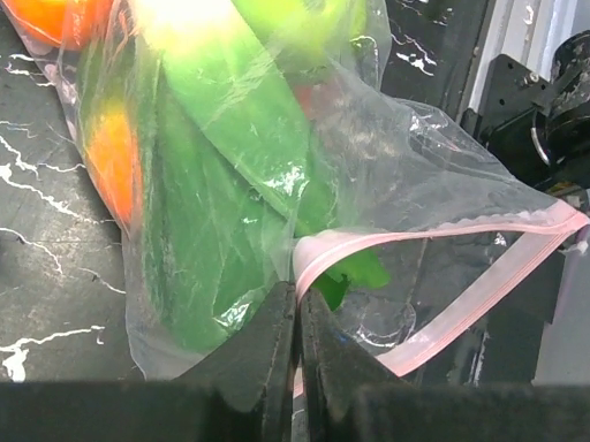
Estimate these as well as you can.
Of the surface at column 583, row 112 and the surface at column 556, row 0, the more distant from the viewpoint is the surface at column 556, row 0.
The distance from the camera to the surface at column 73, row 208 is 11.7 inches.
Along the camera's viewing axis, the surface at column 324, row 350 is 3.7 inches out.
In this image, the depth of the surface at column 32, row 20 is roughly 10.9 inches.
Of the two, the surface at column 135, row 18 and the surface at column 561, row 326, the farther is the surface at column 561, row 326.
